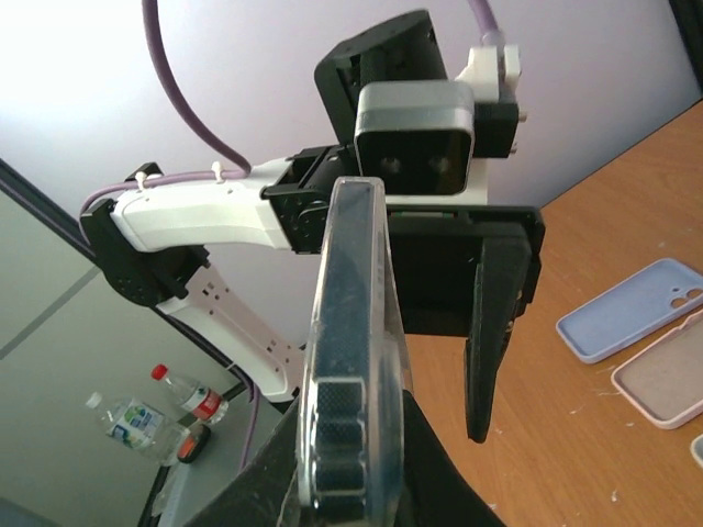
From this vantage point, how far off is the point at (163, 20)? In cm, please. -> Maybe 63.7 centimetres.
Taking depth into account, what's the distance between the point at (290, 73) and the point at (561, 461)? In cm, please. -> Roughly 63.9 centimetres in a straight line.
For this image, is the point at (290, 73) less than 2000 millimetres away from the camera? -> yep
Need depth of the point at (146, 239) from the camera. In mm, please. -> Looks like 398 millimetres.
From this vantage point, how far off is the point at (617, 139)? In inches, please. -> Looks like 30.2 inches.
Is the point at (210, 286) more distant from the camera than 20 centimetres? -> yep
